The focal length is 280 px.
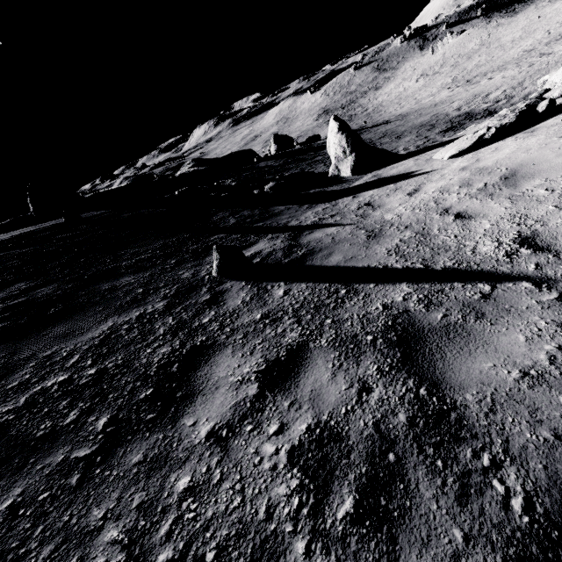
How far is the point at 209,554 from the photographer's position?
148 centimetres

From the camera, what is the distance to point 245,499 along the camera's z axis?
5.50 ft

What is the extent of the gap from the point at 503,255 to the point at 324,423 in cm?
306

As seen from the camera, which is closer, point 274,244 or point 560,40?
point 274,244

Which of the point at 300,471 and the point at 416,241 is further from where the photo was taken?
the point at 416,241

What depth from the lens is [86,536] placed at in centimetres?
166

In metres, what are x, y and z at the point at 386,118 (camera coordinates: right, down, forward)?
(15.13, -23.30, 40.19)

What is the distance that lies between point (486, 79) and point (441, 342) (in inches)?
1828

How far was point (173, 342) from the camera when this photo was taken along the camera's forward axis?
3.35 metres

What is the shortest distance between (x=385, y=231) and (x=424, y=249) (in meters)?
1.15

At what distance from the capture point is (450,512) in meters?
1.41

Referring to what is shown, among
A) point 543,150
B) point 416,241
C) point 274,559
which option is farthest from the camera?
point 543,150

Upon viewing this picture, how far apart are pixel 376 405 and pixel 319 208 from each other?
281 inches

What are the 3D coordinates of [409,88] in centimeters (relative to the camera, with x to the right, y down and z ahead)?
(2953, -4424, 6450)

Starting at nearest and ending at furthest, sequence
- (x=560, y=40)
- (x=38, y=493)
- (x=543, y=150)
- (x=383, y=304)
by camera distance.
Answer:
(x=38, y=493) → (x=383, y=304) → (x=543, y=150) → (x=560, y=40)

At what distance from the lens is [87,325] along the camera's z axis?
4.05m

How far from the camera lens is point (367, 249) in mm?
4578

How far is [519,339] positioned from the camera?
88.8 inches

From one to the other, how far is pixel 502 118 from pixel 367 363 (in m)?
8.93

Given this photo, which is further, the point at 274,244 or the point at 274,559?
the point at 274,244

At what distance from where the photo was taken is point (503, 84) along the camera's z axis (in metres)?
26.7

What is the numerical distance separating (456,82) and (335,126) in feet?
167

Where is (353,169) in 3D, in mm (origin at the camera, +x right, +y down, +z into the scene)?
(3217, -4971, 12477)
